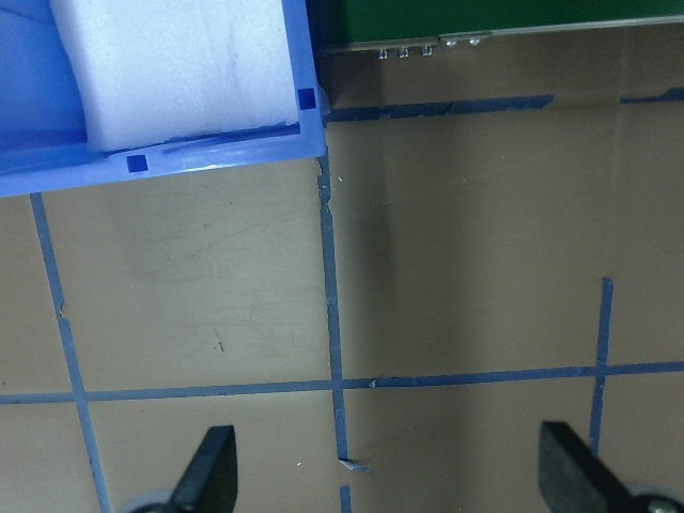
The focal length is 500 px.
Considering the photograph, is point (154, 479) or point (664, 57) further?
point (154, 479)

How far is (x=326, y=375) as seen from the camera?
454mm

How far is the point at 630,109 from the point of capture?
38.8 centimetres

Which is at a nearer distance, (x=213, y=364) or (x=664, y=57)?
(x=664, y=57)

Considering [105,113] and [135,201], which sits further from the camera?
[135,201]

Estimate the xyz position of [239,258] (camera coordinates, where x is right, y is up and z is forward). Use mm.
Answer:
(-90, 0, 424)

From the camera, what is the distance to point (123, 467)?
483 mm

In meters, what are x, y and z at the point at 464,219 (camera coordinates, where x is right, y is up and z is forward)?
(0.100, 0.032, 0.413)

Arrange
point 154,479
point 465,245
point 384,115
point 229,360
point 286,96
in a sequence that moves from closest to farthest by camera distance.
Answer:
point 286,96 → point 384,115 → point 465,245 → point 229,360 → point 154,479

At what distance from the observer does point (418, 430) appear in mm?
469

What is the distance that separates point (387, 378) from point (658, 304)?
0.810 feet

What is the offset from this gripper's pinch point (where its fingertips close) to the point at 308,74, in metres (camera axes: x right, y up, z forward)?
(-0.031, 0.152, 0.095)

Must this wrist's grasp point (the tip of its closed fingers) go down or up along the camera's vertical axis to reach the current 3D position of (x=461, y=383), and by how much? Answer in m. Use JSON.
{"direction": "down", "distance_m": 0.057}

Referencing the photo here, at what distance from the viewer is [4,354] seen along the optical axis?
1.479 feet

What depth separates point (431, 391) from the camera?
0.46 m

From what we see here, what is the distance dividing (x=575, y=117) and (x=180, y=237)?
0.34m

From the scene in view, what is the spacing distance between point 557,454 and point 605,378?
0.37 meters

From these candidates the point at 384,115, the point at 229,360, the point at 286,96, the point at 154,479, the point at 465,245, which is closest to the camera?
the point at 286,96

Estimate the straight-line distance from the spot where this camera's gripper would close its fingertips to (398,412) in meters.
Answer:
0.32

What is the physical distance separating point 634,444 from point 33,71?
23.06 inches

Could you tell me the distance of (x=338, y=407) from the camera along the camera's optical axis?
46.2 centimetres

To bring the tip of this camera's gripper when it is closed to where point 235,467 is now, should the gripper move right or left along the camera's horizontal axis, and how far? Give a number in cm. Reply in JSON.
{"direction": "left", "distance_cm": 4.5}

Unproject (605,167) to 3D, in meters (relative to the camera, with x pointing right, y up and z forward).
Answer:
(0.211, 0.074, 0.401)

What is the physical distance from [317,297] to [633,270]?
0.893 ft

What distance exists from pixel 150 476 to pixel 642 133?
53.8 centimetres

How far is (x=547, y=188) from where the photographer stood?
1.332 ft

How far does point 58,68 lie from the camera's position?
1.139 ft
